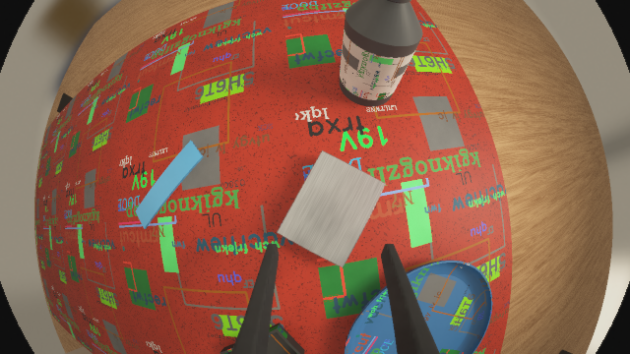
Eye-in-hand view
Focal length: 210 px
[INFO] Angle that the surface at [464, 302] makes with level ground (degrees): 0 degrees
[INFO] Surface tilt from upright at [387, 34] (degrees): 37 degrees
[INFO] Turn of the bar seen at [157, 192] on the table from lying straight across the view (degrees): 45 degrees
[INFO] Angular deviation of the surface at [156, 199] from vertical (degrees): 90 degrees
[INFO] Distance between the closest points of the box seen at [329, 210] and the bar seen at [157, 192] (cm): 12.2 cm
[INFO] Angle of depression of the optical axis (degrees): 79 degrees
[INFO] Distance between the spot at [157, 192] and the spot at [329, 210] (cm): 21.4 cm
